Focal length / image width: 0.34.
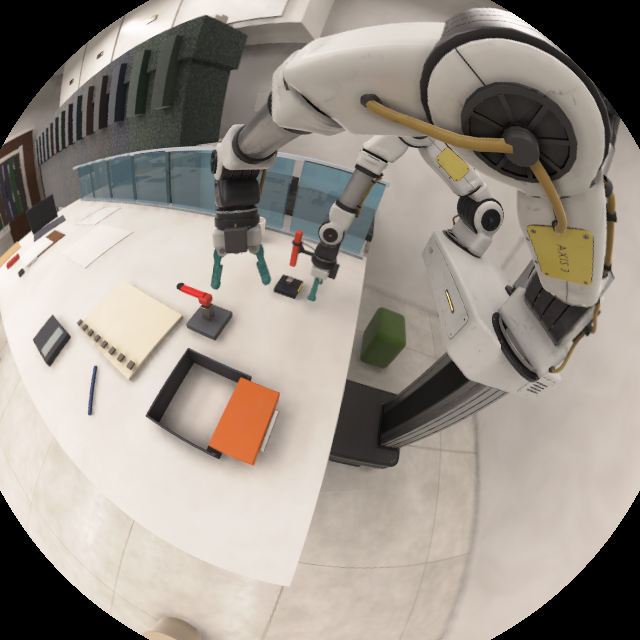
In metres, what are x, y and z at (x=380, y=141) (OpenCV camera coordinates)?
(0.117, -0.344, 0.312)

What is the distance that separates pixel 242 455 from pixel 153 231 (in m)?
0.985

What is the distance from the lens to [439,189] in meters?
1.286

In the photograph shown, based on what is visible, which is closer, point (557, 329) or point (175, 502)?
point (557, 329)

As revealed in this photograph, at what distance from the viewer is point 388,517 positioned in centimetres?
80.6

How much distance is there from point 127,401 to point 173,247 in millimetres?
602

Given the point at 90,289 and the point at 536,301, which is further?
the point at 90,289

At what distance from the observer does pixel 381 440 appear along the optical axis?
0.881 metres

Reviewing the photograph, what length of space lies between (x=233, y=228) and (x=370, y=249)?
1.725 meters

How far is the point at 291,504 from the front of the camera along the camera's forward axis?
292mm

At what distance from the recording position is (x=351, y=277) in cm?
78.9

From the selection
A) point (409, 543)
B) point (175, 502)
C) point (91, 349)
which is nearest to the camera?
point (175, 502)

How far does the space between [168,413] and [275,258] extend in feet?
1.988

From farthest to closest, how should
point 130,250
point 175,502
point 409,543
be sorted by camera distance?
1. point 409,543
2. point 130,250
3. point 175,502

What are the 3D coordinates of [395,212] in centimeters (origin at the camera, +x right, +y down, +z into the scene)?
(60.2, -85.7, 152.7)

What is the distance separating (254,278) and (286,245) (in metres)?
0.255

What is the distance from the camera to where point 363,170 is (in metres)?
0.369

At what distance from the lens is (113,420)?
0.907ft

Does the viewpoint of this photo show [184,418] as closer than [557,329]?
No

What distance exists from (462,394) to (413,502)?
941 millimetres

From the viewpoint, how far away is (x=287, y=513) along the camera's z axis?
0.278 m

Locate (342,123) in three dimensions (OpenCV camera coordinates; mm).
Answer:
(13, -117, 93)

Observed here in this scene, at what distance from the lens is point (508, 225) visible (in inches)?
48.80
